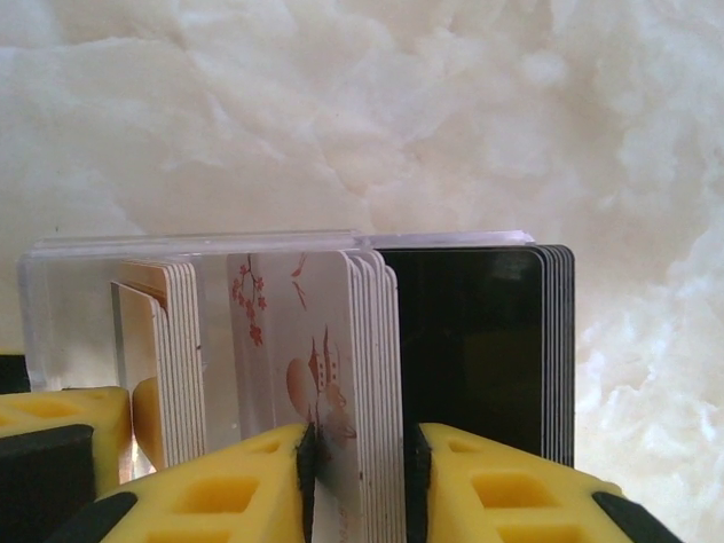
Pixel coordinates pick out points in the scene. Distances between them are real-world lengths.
Q: dist the point at x=645, y=223 to the point at x=701, y=73?
A: 6.3cm.
Q: Next: the point at x=645, y=223 or the point at x=230, y=510, which is closer to the camera?
A: The point at x=230, y=510.
Q: What depth does the camera see the point at x=545, y=157 at?
A: 16.1cm.
Q: From where the camera stands, is the point at x=311, y=159 or the point at x=498, y=280 closer?
A: The point at x=498, y=280.
Q: For this image, determine the depth of the point at x=699, y=53.
A: 17.4cm.
Q: Need depth of the point at x=701, y=73 from the camera.
A: 17.5cm.
Q: Kindly provide the distance between the point at x=230, y=510 and the point at x=545, y=157.
A: 14.8cm.
